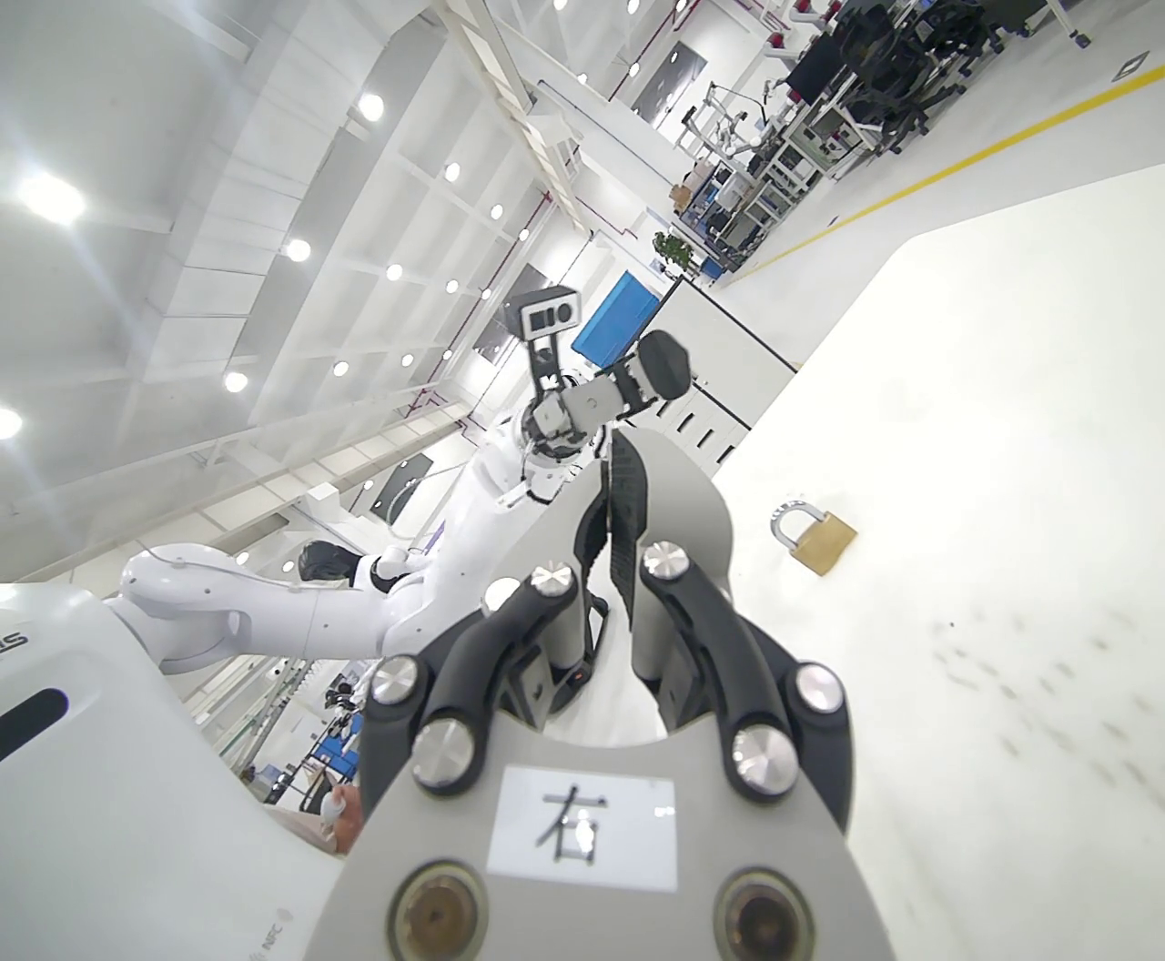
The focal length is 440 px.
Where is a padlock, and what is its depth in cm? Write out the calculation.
Position in the image: (819, 549)
Edge pixels: (792, 554), (823, 512)
Apparent size = sqrt((823 - 792)^2 + (554 - 512)^2) = 52 px
Actual size ≈ 3.7 cm
Depth = focal length * actual size / apparent size = 440 * 3.7 / 52 = 31.3 cm
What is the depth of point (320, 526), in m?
4.304
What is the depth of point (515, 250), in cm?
551.8
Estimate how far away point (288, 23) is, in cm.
203.0
